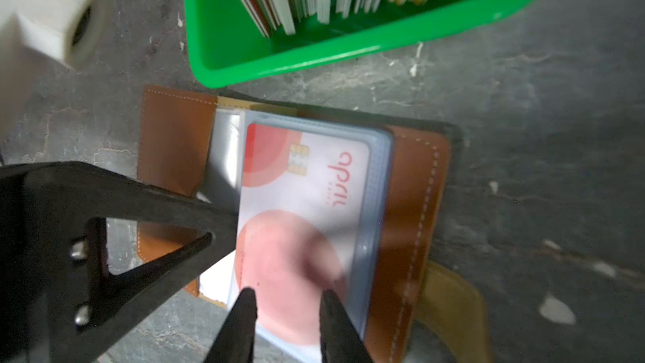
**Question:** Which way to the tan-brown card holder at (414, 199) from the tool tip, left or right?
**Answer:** Right

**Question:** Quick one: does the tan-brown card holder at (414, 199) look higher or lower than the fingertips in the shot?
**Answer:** Higher

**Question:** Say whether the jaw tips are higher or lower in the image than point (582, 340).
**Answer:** Higher

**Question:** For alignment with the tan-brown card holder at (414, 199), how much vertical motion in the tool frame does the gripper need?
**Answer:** 1.3 inches up

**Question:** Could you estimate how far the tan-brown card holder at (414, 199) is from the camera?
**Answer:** 3.5 inches

